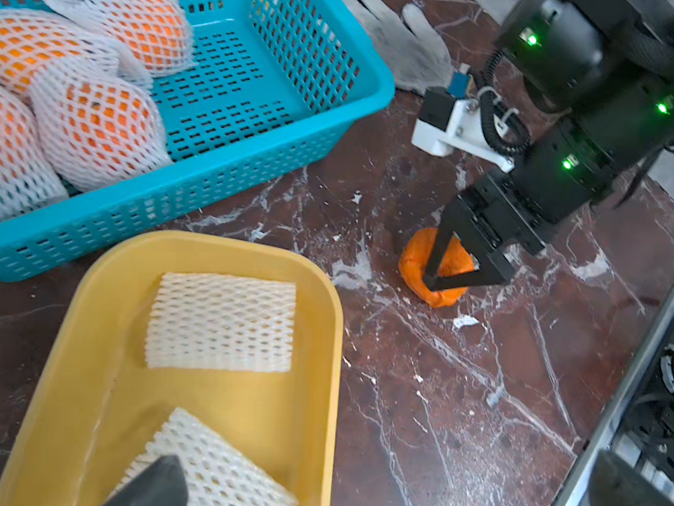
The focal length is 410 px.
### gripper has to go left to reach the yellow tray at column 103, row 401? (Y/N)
Y

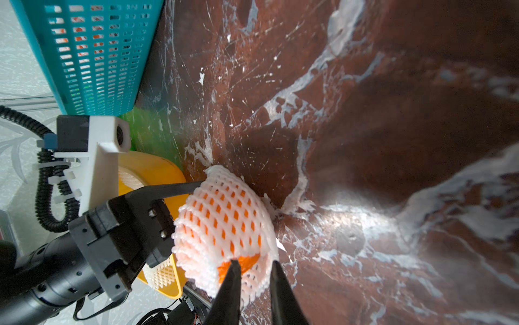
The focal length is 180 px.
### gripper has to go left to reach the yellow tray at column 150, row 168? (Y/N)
Y

